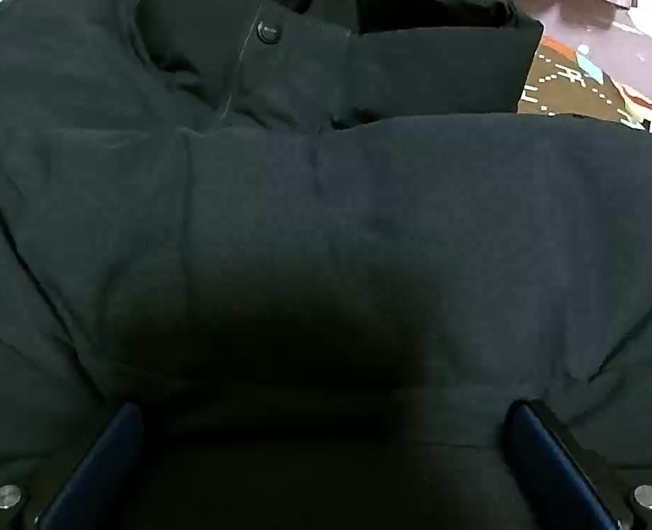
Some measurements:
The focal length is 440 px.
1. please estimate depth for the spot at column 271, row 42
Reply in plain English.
The depth of the spot at column 271, row 42 is 21.5 centimetres.
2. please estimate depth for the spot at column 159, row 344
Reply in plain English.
The depth of the spot at column 159, row 344 is 10.3 centimetres.
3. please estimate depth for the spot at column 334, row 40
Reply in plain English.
The depth of the spot at column 334, row 40 is 21.7 centimetres.
